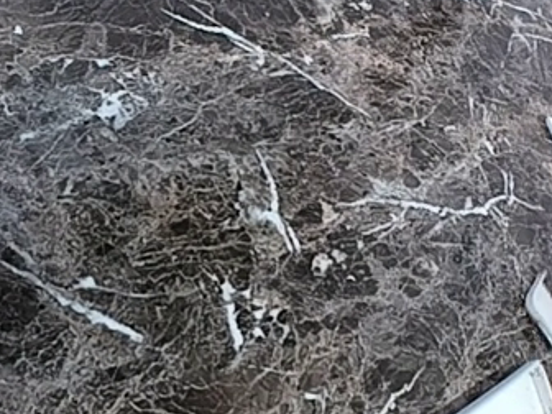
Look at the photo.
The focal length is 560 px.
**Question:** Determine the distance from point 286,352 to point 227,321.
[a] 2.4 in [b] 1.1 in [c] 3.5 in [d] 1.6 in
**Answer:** [d]

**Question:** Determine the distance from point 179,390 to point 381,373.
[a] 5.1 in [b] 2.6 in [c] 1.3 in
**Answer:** [a]

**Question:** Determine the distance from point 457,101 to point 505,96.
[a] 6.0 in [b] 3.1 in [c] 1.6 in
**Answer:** [b]

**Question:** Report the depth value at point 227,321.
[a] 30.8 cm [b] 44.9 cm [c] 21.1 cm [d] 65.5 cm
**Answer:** [a]

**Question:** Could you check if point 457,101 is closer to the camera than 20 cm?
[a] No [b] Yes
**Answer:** [a]

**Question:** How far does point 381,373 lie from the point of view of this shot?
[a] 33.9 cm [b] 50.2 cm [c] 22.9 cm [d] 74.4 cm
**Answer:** [a]

